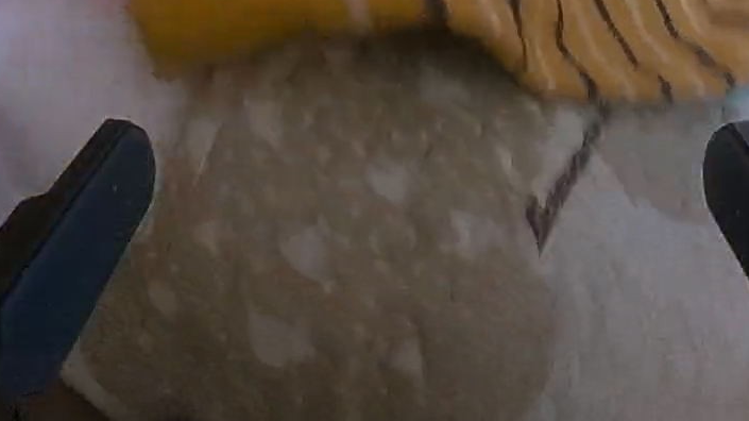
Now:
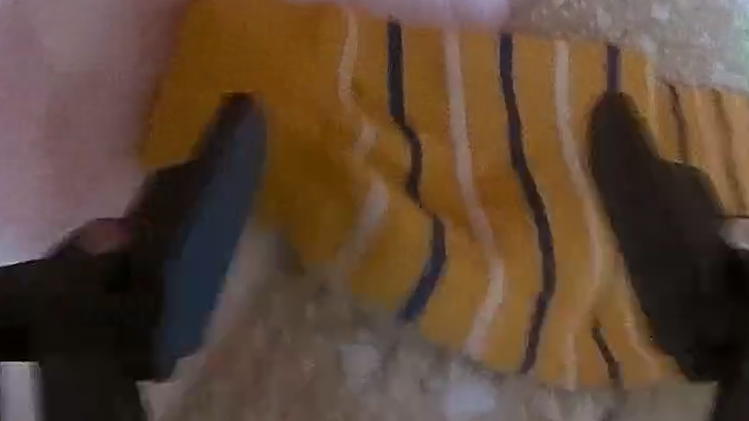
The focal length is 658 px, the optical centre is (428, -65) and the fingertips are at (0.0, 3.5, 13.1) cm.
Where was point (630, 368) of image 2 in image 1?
[604, 86]
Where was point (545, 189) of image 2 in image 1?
out of view
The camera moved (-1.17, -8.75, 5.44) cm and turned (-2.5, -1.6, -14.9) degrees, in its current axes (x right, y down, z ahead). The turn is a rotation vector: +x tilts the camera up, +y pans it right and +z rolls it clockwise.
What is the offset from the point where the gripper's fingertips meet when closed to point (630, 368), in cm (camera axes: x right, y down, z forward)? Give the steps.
In image 1: (604, 86)
Lens distortion: too large to triangulate
Depth ≈ 17.7 cm
Right of the camera ≈ 6.8 cm
Down from the camera ≈ 14.4 cm
Offset = (right, down, depth) - fingertips = (6.8, 14.4, 17.7) - (0.0, 3.5, 13.1) = (6.8, 10.9, 4.6) cm
Would the fingertips close on that exact spot? no
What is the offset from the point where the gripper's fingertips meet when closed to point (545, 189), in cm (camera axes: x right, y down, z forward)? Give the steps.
In image 1: out of view, so can't triangulate
Depth ≈ 19.1 cm
Right of the camera ≈ 3.6 cm
Down from the camera ≈ 7.9 cm
Offset = (right, down, depth) - fingertips = (3.6, 7.9, 19.1) - (0.0, 3.5, 13.1) = (3.6, 4.4, 6.0) cm
Would the fingertips close on that exact spot? no
